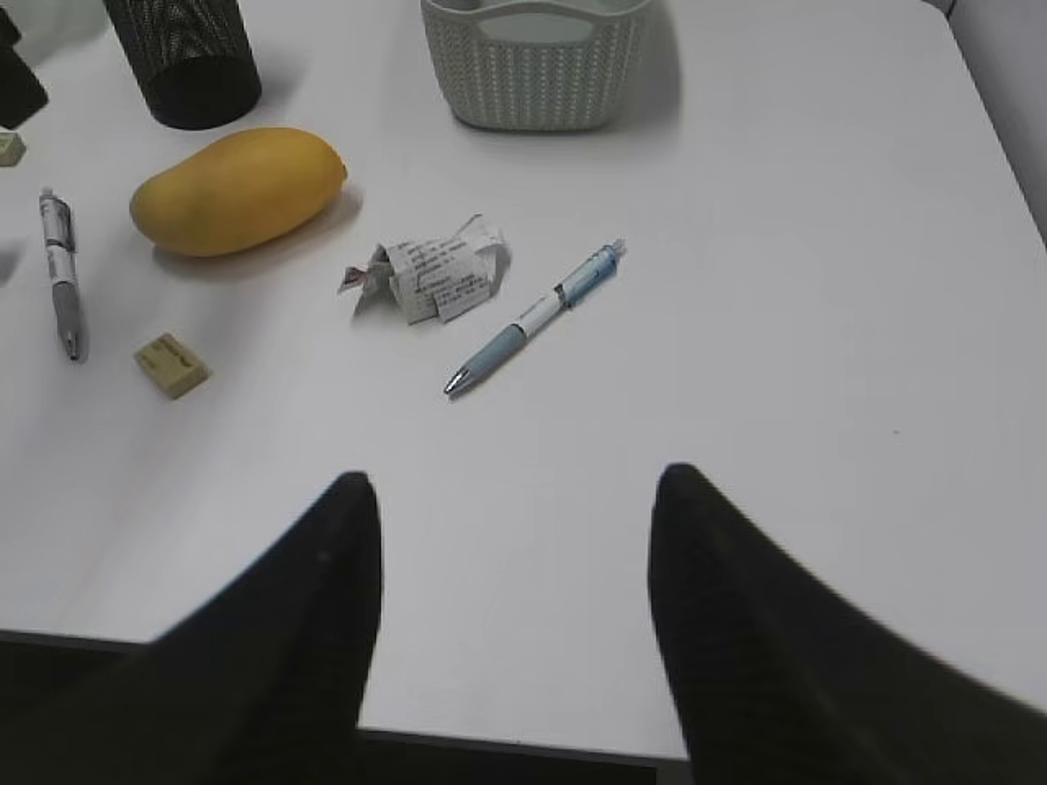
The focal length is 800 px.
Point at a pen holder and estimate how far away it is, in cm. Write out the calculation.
Pixel: (188, 64)
Endpoints: (133, 71), (247, 39)
Size in the image = sqrt((247 - 133)^2 + (71 - 39)^2) = 118 px
Real size: about 7.4 cm
Distance = focal length * real size / size in the image = 800 * 7.4 / 118 = 50.2 cm
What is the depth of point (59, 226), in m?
0.468
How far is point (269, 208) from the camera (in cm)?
44.6
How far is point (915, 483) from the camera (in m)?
0.374
